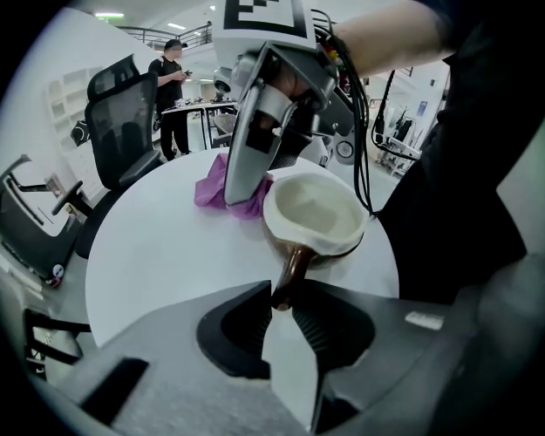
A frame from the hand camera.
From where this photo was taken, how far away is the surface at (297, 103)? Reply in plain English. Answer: The z-distance from the camera to the surface at (297, 103) is 9.5 cm.
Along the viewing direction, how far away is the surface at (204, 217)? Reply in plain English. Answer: Measured from the camera, the surface at (204, 217) is 18.3 cm away.
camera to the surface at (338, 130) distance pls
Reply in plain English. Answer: Seen from the camera, the surface at (338, 130) lies at a depth of 11.5 cm.
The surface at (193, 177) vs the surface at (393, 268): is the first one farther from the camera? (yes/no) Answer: Yes.
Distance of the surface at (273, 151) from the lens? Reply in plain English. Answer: Looking through the camera, the surface at (273, 151) is about 10.6 cm away.
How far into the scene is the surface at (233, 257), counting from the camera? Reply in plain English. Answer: Measured from the camera, the surface at (233, 257) is 15.5 cm away.
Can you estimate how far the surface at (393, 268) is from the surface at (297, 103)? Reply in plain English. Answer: The 3D distance between the surface at (297, 103) and the surface at (393, 268) comes to 27.7 cm.
